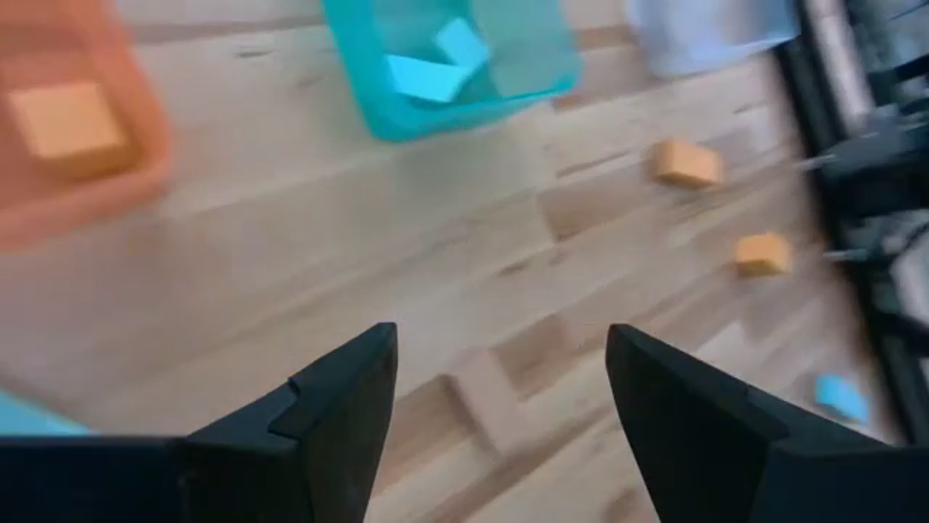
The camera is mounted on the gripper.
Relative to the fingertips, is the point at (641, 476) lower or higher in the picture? lower
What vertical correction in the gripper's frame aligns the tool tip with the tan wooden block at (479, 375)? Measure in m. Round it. down by 0.11 metres
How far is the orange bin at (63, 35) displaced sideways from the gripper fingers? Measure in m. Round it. left by 0.20 metres
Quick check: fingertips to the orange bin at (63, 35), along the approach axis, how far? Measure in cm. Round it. about 15 centimetres
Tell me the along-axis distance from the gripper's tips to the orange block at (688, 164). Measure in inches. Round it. about 12 inches
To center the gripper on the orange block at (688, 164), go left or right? right
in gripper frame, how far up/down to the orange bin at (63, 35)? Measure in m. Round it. up by 0.08 metres
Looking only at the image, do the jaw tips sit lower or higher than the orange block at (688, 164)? lower
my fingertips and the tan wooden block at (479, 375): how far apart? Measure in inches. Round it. about 8 inches
